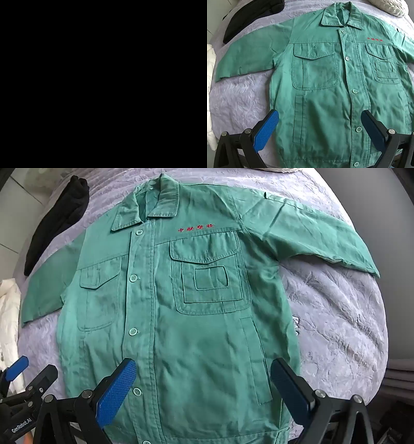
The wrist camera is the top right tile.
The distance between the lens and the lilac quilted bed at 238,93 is 28.6 centimeters.
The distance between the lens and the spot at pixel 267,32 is 33.2 centimeters.
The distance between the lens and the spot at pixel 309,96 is 25.6 centimeters.
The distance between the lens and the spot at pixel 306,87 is 27.0 centimeters.
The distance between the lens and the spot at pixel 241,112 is 26.8 centimeters.
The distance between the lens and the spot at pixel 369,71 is 25.9 centimeters.
